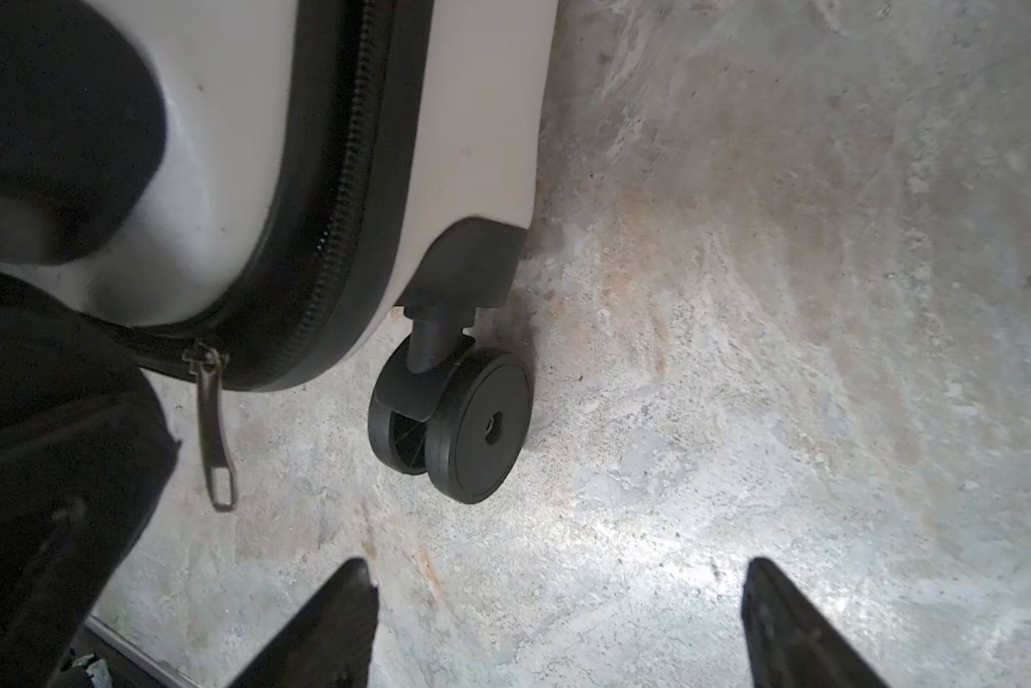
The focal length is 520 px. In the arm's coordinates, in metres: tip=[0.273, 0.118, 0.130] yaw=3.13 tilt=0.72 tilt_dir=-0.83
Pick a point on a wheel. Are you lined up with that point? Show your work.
Wheel: pixel (482, 418)
Going straight down, the gripper lands at: (701, 443)
Error right in the picture ≈ -0.073 m
Error up in the picture ≈ 0.009 m
Picture right, in the arm's axes = (cos(yaw), sin(yaw)) = (cos(3.13), sin(3.13)) = (-1.000, 0.012)
Picture up, in the arm's axes = (-sin(yaw), cos(yaw)) = (-0.012, -1.000)
Move = error right × picture right + error up × picture up = -0.073 × (-1.000, 0.012) + 0.009 × (-0.012, -1.000) = (0.073, -0.010) m
New position = tip + move = (0.273, 0.118) + (0.073, -0.010) = (0.346, 0.108) m
Distance to move = √(0.073² + (-0.010)²) = 0.074 m
Lined up (within 0.02 m)? 0.074 ≥ 0.02, so no
